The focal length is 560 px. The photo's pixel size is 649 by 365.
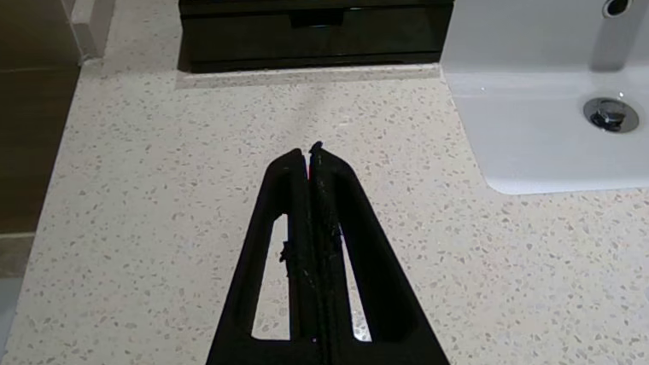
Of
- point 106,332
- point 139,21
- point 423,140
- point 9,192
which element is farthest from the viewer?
point 9,192

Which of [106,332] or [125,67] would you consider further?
[125,67]

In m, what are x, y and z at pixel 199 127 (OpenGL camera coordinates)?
(-0.099, 0.043, -0.432)

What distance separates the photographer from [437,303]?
0.342m

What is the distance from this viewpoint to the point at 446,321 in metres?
0.335

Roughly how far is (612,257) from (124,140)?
0.349m

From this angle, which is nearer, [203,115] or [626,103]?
[203,115]

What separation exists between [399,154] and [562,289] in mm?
141

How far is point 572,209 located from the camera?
39.1 centimetres

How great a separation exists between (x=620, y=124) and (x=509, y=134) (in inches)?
5.22

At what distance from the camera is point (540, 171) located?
60.6 cm

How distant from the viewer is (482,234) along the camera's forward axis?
14.77 inches

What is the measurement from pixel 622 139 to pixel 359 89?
0.350 m

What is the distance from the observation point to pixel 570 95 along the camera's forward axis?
69.4 centimetres

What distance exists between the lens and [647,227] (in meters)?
0.384

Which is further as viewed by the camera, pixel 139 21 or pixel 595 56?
pixel 595 56

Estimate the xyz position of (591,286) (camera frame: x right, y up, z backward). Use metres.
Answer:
(0.161, -0.064, -0.354)

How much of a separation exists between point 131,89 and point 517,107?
44.3 centimetres

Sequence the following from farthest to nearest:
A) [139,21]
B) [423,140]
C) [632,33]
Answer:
[632,33]
[139,21]
[423,140]

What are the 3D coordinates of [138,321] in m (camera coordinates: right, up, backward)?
(-0.113, -0.085, -0.325)

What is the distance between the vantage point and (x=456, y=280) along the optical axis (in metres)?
0.353

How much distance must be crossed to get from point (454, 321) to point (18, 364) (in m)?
0.259

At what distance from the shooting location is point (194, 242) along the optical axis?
1.189ft
